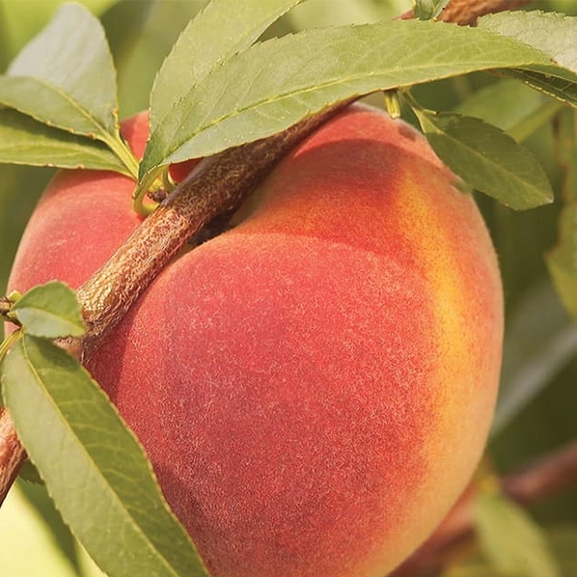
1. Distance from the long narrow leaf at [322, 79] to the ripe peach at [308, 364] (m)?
0.043
